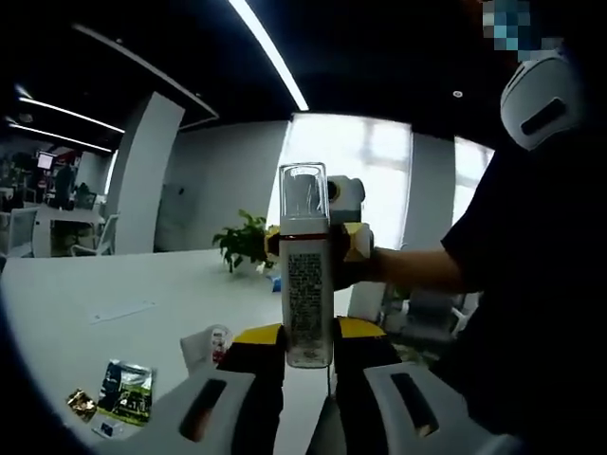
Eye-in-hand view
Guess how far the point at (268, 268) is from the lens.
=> 45.4 inches
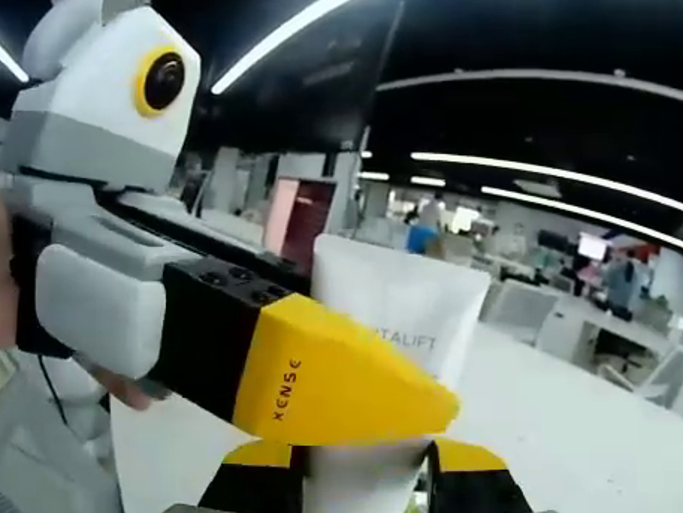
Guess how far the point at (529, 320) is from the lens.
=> 64.5 inches
